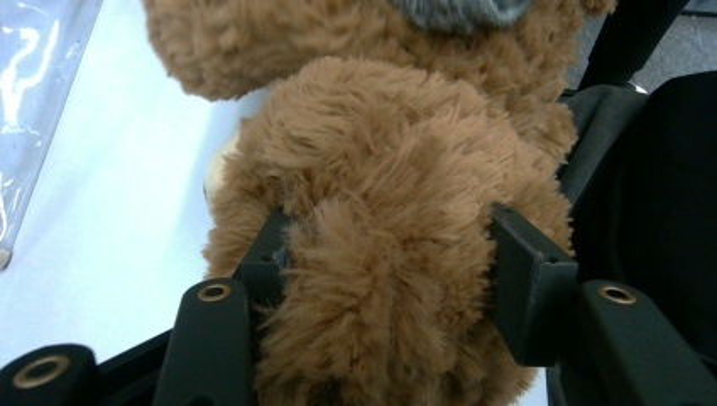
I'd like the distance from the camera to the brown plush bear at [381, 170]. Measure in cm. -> Around 8.7 centimeters.
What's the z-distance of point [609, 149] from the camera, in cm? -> Depth: 31.0 centimeters.
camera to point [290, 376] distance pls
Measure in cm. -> Around 7.2 centimeters.
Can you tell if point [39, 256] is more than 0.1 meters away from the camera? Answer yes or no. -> Yes
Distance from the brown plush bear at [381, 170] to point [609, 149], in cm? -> Somewhere around 30.7 centimeters.
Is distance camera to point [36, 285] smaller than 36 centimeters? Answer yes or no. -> Yes
